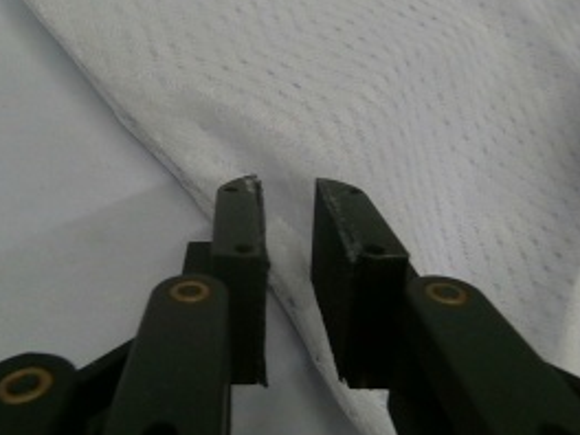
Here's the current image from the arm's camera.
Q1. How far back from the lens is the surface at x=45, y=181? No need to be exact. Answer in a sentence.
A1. Its depth is about 102 mm.

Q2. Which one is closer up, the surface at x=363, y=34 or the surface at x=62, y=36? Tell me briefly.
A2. Closer: the surface at x=62, y=36

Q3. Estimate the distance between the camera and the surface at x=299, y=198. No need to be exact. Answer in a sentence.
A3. It's roughly 107 mm from the lens.

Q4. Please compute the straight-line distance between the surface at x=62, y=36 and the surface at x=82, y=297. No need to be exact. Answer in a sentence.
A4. That's roughly 66 mm.

